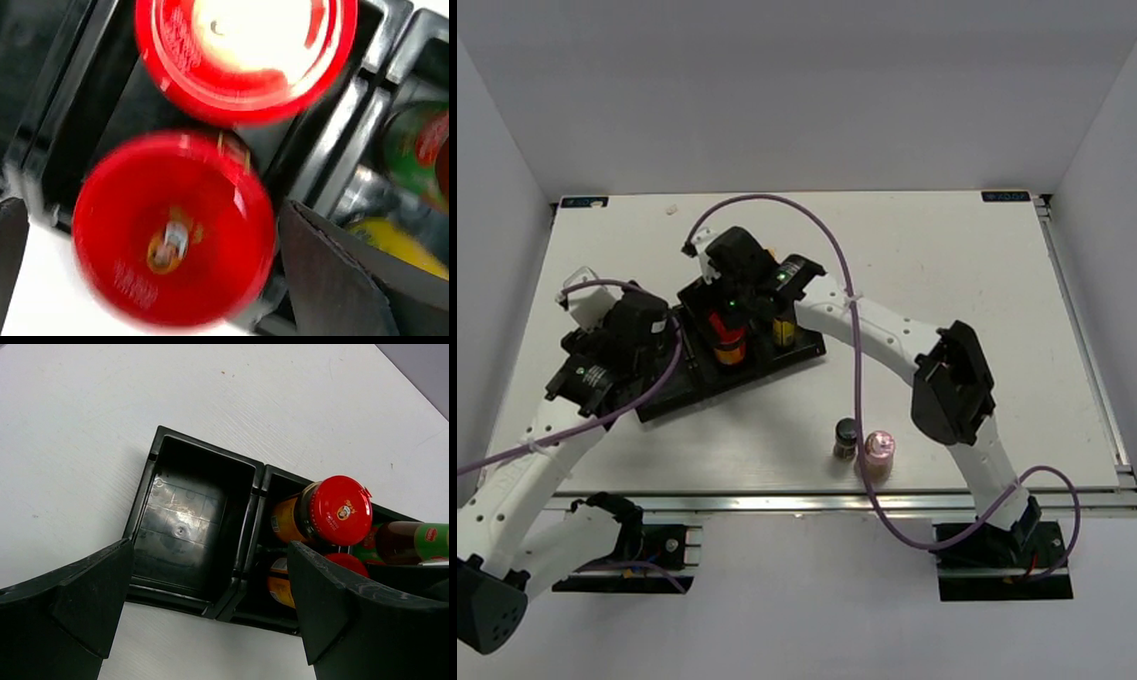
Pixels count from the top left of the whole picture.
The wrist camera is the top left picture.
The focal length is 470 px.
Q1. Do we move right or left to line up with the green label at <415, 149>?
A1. Right.

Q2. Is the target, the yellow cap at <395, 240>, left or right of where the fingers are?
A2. Right.

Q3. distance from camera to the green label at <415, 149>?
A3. About 208 mm.

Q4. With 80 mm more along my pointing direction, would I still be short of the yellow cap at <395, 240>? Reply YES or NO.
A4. NO.

